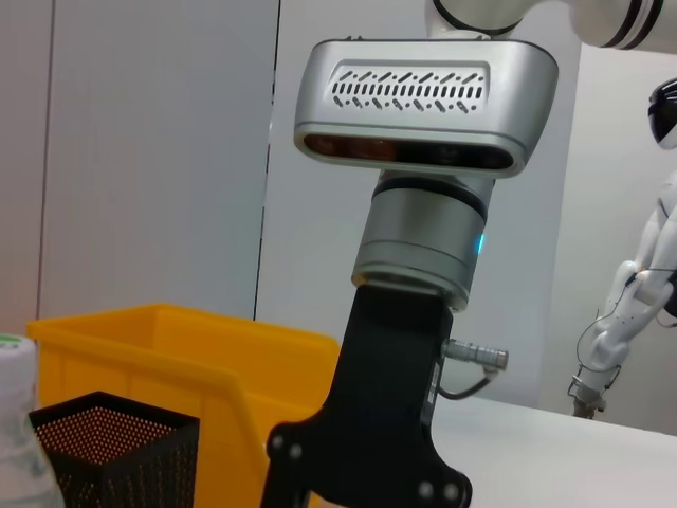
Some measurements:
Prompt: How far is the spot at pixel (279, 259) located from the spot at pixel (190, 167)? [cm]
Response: Around 22.5 cm

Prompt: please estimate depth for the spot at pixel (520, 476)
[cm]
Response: Around 58.5 cm

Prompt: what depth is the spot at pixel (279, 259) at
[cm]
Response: Around 93.0 cm

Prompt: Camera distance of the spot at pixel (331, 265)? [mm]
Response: Around 906 mm

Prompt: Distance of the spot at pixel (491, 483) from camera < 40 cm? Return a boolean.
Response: False

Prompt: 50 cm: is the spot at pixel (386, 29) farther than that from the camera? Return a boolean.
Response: True

